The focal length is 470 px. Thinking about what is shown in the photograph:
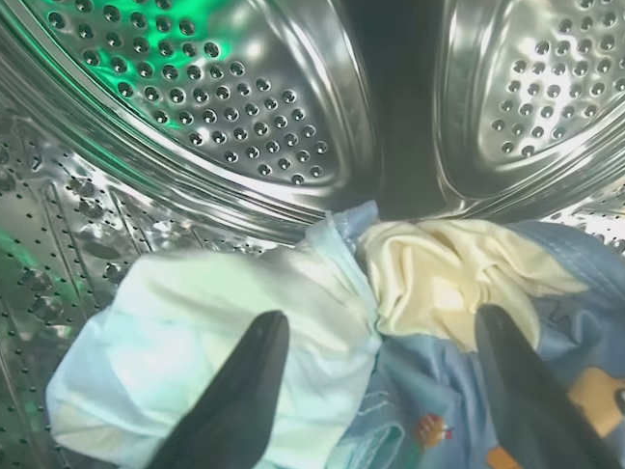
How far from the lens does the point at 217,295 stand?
155 millimetres

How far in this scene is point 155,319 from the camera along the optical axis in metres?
0.157

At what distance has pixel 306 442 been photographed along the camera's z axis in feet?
0.437

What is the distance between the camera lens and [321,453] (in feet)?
0.436

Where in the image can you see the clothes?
[213, 344]

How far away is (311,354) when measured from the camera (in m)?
0.137

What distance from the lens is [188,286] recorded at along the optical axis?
15.8 centimetres

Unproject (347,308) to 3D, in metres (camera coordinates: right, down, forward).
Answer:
(0.011, 0.023, 0.147)

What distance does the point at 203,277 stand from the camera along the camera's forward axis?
158 mm

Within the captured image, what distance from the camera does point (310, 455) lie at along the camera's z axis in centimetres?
13.2
